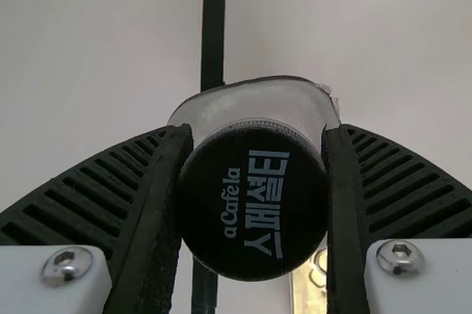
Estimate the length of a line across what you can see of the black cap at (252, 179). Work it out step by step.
Real size ≈ 3.8 cm
Edges: (252, 121), (252, 280)
Apparent size = 280 - 121 = 159 px
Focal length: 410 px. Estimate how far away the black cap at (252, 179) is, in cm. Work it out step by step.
Depth = focal length × real size / apparent size = 410 × 3.8 / 159 = 9.8 cm
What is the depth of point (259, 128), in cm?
9.1
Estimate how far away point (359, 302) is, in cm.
6.1
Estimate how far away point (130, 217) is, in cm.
7.9
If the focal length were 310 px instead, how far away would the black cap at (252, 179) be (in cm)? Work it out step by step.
Depth = focal length × real size / apparent size = 310 × 3.8 / 159 = 7.4 cm
